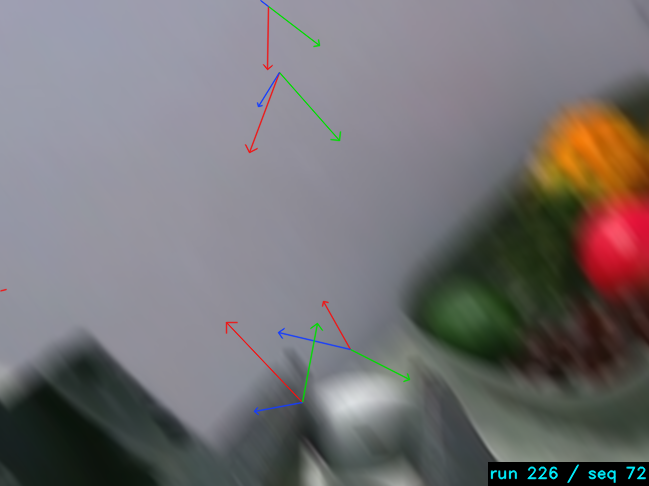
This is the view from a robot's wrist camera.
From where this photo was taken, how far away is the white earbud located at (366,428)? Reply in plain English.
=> 5.8 inches or so.
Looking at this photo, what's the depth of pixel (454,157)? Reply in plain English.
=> The camera is 34.0 inches from pixel (454,157).
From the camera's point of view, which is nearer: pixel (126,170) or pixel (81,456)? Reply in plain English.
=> The closer one is pixel (81,456).
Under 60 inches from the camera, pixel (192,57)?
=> yes
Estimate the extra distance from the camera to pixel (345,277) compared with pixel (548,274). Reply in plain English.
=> 5.2 inches, approximately.
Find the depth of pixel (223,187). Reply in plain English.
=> The camera is 30.4 inches from pixel (223,187).
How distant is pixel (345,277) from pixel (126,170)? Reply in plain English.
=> Best guess: 8.6 inches.
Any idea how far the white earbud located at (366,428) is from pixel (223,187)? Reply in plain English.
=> About 25.1 inches, straight-line.
